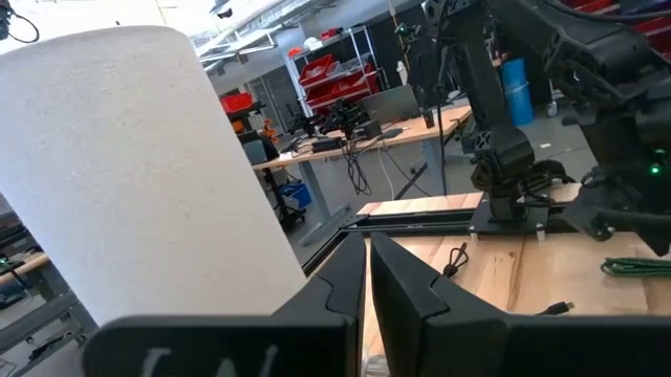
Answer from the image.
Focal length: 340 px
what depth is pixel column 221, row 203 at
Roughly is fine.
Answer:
It's roughly 244 millimetres from the lens.
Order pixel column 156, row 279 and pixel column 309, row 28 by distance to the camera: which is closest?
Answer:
pixel column 156, row 279
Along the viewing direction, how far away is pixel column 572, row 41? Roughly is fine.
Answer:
353 millimetres from the camera.
